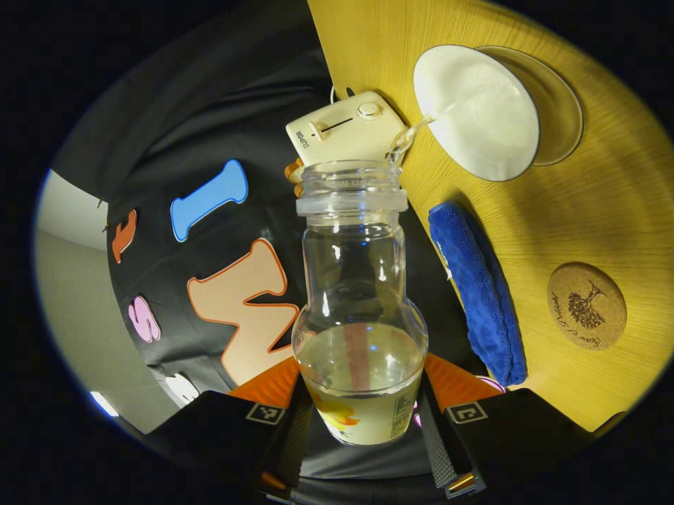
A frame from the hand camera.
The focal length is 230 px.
| point 347,337 camera range (centimeters) | 7.9 |
| depth to point 279,124 (centimeters) | 46.4 |
| point 173,268 z distance from camera (centimeters) | 51.7 |
